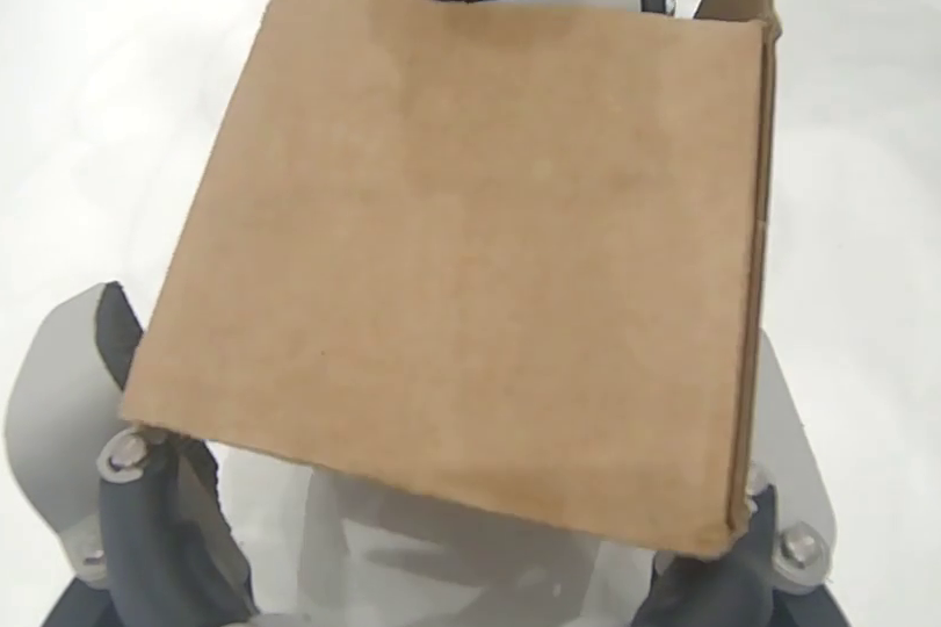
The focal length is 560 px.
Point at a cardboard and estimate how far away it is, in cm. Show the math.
Pixel: (470, 253)
Opposite edges: (195, 199), (764, 234)
Size in pixels = √((764 − 195)² + (234 − 199)²) = 570 px
Actual size ≈ 8.5 cm
Depth = focal length × actual size / size in pixels = 560 × 8.5 / 570 = 8.4 cm
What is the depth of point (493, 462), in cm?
7.0
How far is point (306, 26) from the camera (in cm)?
9.6
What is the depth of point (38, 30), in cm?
31.4
